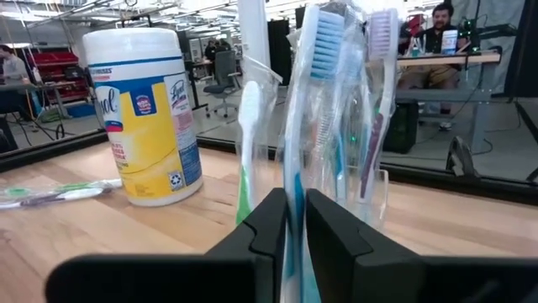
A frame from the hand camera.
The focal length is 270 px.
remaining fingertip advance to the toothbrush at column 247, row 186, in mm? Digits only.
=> 31
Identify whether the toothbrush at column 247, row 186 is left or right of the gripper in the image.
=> left
